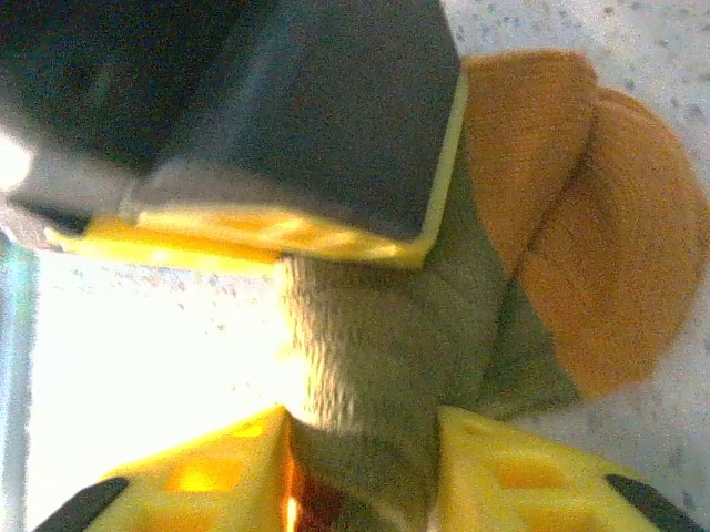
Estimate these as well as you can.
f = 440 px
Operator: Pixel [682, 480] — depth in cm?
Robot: 8.5 cm
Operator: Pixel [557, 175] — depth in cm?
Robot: 9.7 cm
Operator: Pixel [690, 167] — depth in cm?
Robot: 9.9 cm
